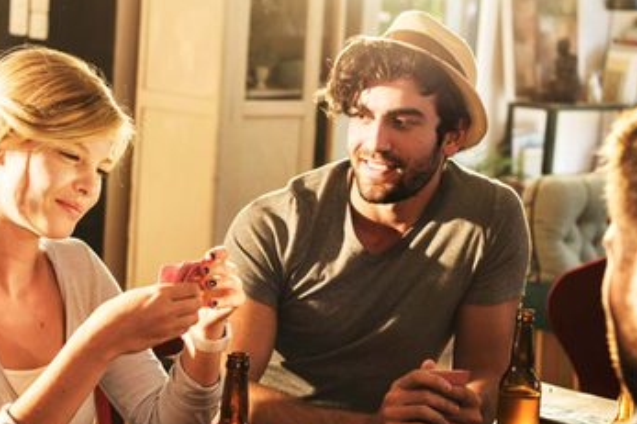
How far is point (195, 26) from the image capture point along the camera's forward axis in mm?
5569

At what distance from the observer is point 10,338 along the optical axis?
7.60 ft

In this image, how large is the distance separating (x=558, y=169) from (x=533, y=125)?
37cm

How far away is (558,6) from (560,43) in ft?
0.56

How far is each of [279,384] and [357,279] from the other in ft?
0.76

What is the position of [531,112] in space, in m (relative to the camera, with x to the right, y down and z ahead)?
(0.98, -0.46, 7.38)

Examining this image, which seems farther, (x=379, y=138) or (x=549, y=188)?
(x=549, y=188)

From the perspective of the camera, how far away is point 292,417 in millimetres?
2466

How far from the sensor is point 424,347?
2801 mm

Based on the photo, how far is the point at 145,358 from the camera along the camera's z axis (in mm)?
2506

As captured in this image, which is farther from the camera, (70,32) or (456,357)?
(70,32)

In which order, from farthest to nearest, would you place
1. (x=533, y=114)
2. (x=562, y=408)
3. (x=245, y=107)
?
1. (x=533, y=114)
2. (x=245, y=107)
3. (x=562, y=408)

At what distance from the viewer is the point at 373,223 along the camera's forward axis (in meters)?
2.88

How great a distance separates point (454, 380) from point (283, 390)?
542mm

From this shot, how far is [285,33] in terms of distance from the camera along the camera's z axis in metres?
5.81

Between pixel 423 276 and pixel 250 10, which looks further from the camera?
pixel 250 10

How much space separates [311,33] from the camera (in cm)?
586

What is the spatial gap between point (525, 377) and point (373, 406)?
42 cm

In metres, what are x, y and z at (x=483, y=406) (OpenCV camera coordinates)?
(0.27, 0.32, 2.61)

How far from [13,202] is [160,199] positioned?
341 centimetres

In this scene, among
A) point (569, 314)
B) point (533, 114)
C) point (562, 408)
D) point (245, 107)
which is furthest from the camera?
point (533, 114)

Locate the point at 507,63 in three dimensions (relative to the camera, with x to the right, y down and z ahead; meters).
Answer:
(0.85, -0.67, 7.17)

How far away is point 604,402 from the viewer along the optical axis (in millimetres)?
2840
